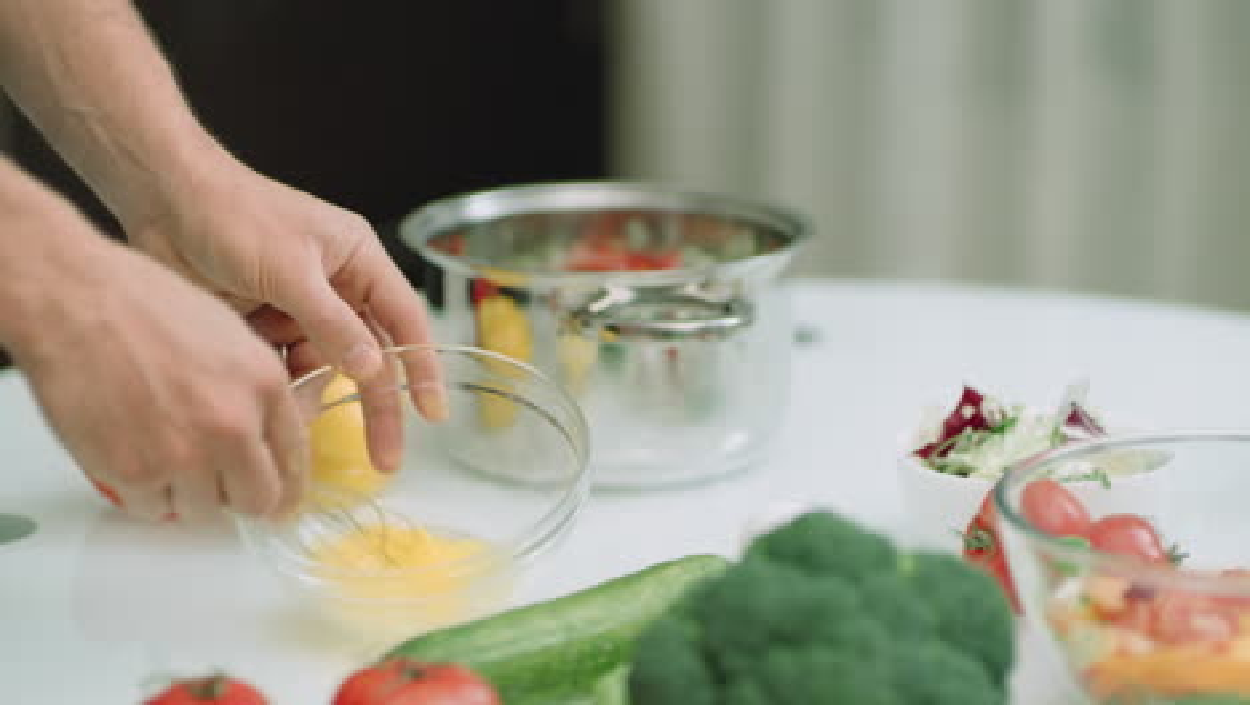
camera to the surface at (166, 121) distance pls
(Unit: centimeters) 119.7 centimeters
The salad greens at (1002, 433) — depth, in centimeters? 113.5 centimeters
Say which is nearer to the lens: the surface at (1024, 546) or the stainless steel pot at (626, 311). the surface at (1024, 546)
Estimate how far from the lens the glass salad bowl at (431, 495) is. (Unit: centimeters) 119.5 centimeters
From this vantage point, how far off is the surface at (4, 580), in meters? 1.140 meters
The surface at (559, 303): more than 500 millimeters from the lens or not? yes
